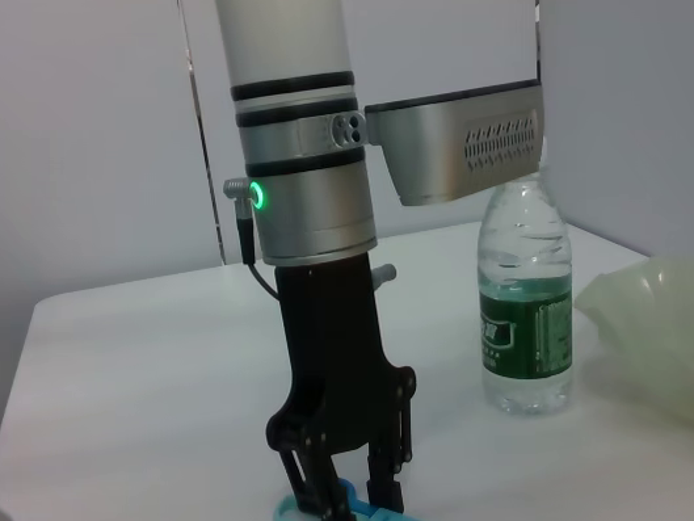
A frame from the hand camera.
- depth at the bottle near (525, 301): 19.3 in.
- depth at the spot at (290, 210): 14.2 in.
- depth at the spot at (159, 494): 18.8 in.
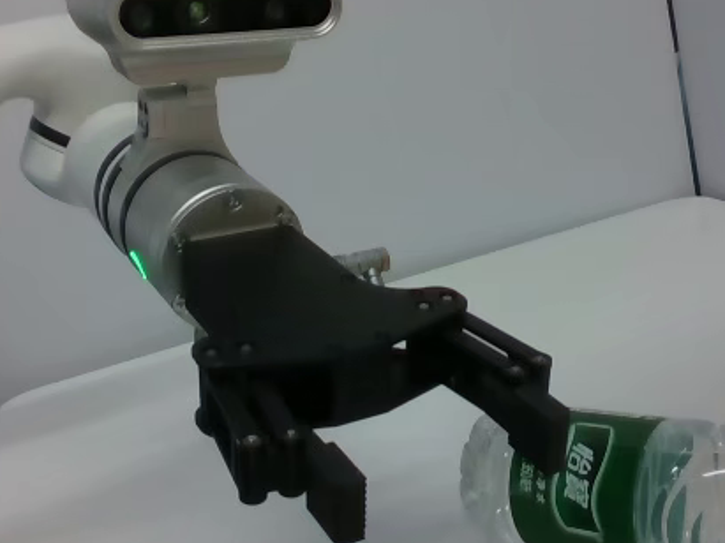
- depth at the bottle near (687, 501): 15.1 in.
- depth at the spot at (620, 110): 35.9 in.
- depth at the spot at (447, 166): 34.9 in.
